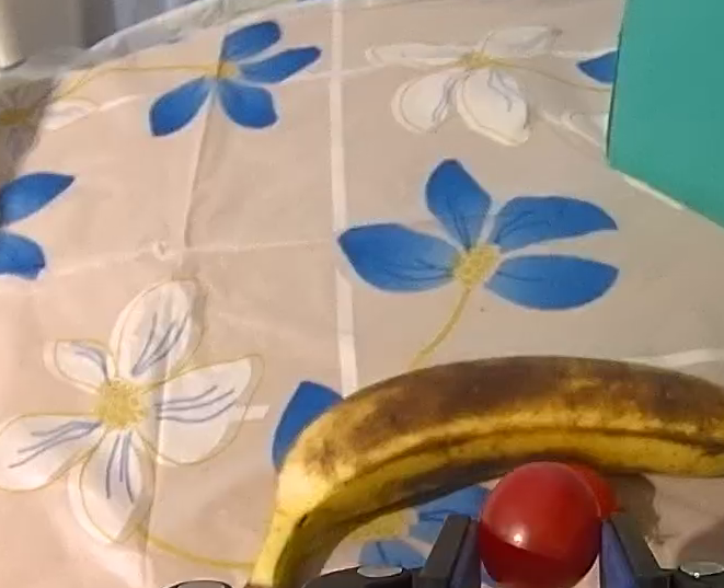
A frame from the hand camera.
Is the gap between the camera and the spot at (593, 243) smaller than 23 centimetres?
Nope.
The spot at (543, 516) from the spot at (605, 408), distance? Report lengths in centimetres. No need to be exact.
10 centimetres.
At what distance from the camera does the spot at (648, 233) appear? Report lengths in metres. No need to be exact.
0.32 metres.
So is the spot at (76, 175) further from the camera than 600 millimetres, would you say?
Nope.
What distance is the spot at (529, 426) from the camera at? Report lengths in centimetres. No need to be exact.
23 centimetres.
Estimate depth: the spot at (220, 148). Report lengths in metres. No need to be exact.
0.40 metres.
